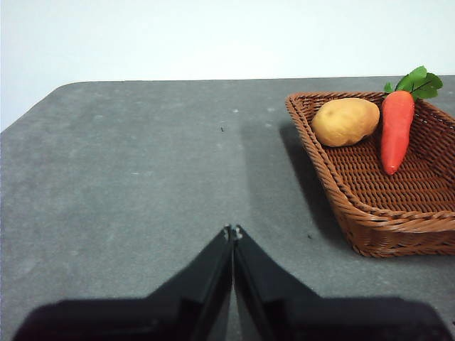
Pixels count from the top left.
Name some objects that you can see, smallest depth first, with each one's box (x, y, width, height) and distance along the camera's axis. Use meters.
- brown wicker basket: [286, 92, 169, 165]; 0.324 m
- yellow potato: [311, 98, 69, 49]; 0.404 m
- red carrot: [381, 90, 33, 85]; 0.420 m

